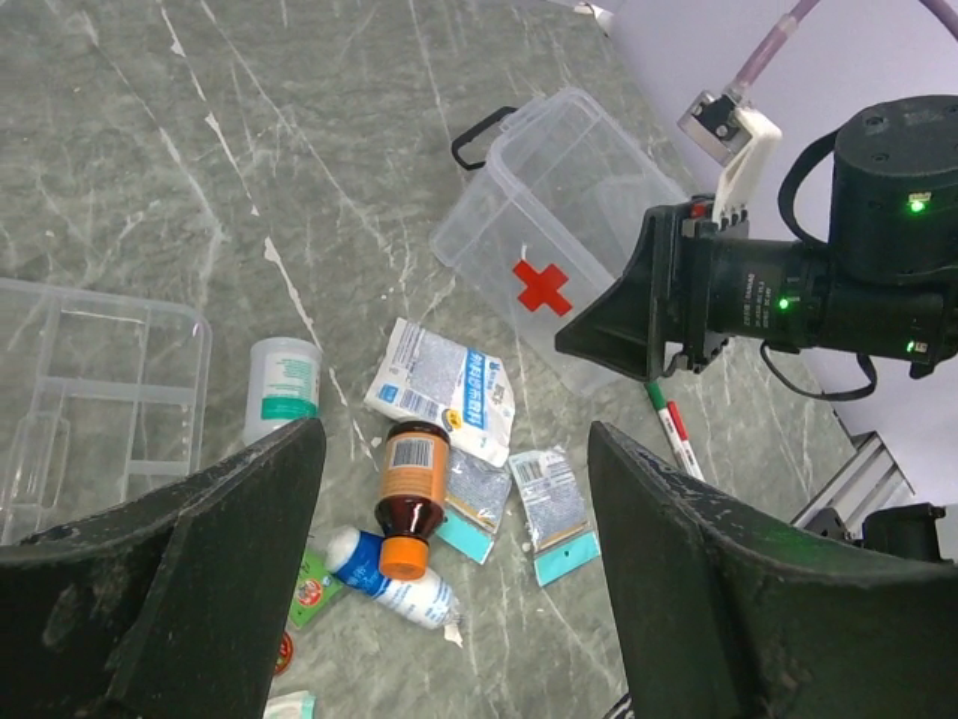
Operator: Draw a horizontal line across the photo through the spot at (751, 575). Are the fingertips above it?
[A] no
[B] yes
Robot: B
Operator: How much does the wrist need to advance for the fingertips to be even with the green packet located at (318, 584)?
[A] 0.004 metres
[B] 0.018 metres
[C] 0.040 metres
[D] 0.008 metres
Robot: C
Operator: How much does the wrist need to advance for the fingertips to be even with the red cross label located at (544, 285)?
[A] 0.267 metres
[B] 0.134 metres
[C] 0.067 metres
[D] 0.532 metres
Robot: A
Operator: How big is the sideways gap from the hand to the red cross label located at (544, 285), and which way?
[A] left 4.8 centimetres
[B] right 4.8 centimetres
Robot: B
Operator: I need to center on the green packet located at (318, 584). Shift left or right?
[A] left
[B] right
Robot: A
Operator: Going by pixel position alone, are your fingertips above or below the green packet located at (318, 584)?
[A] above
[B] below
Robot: A
